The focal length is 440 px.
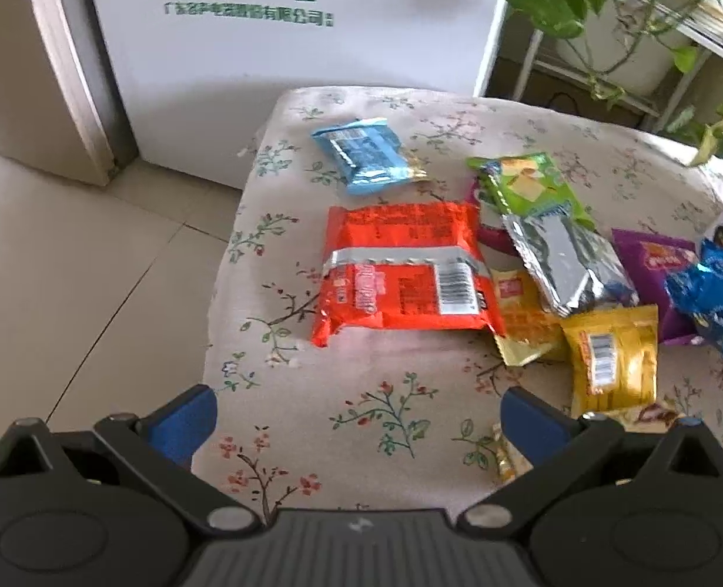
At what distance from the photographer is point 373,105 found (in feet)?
1.218

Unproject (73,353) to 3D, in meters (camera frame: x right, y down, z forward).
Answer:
(-0.397, 0.085, 0.505)

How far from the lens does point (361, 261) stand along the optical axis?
231 mm

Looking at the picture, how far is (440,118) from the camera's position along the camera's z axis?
1.198 feet

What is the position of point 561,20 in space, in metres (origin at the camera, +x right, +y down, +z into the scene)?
(0.148, -0.201, 0.252)

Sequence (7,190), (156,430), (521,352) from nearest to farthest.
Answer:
(156,430)
(521,352)
(7,190)

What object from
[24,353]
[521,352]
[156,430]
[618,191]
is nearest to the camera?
[156,430]

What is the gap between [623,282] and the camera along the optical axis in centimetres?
23.7

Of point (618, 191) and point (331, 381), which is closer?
point (331, 381)

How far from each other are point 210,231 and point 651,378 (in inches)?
23.24

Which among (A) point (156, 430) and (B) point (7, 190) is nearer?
(A) point (156, 430)

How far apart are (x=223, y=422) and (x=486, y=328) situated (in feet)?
0.470

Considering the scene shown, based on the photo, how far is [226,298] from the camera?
0.811 ft

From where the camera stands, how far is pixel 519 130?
0.370 metres

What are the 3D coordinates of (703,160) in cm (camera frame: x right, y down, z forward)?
(35.7, -13.7, 33.7)

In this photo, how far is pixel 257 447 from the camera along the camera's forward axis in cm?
20.1

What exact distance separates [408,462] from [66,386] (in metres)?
0.505

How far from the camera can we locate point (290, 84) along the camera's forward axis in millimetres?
440

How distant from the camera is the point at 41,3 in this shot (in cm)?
35.2

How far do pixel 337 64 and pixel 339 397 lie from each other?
338 millimetres

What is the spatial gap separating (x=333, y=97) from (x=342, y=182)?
0.122 m

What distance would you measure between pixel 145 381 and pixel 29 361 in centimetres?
20.5

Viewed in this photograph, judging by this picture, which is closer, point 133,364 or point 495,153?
point 495,153
